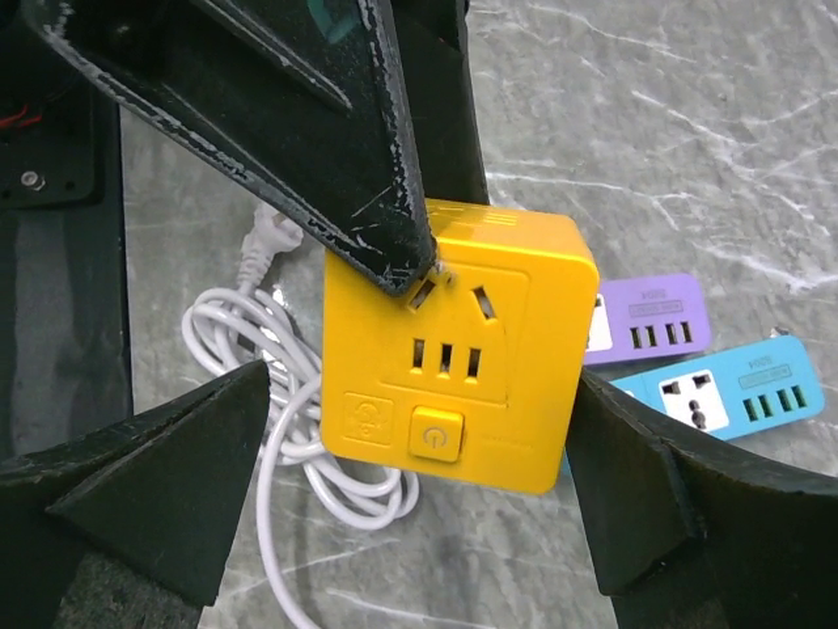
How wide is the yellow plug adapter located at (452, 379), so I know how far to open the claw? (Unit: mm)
Around 57 millimeters

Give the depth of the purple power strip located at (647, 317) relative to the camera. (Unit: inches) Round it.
Around 12 inches

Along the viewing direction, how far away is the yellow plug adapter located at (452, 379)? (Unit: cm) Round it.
Around 11 centimeters

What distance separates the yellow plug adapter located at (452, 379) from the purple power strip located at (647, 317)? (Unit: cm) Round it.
Around 23 centimeters

